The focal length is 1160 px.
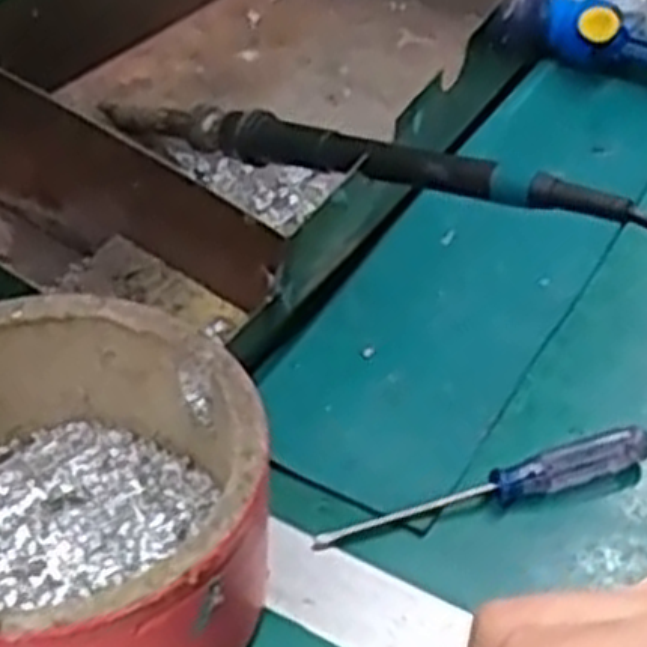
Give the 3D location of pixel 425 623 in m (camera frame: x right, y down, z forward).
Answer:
(0.030, 0.089, 0.343)

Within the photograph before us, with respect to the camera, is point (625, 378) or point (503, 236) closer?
point (625, 378)

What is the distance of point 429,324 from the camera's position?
1.460 feet

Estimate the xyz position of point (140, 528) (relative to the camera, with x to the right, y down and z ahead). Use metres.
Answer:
(-0.055, 0.062, 0.348)

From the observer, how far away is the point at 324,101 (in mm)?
533

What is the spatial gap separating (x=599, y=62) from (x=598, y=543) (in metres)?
0.29

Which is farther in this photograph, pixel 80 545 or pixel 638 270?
pixel 638 270

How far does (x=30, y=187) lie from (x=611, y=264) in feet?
0.76

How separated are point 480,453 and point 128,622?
0.16m

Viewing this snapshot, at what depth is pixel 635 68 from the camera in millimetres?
588

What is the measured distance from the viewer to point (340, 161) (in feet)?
1.43

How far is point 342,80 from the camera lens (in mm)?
546

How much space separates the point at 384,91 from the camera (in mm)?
544

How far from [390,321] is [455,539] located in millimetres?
102

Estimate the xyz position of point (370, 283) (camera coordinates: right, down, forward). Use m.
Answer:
(0.019, -0.016, 0.457)

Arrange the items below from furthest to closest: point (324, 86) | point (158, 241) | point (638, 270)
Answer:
point (324, 86) > point (638, 270) > point (158, 241)

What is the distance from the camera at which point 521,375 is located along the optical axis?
0.43 metres

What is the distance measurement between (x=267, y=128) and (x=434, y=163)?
0.08 m

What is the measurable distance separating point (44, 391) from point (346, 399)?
10.7 cm

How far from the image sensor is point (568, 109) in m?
0.57

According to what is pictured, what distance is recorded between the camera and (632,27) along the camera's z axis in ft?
1.90

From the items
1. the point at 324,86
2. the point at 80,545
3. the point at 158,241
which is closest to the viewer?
the point at 80,545

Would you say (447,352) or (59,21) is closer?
(447,352)
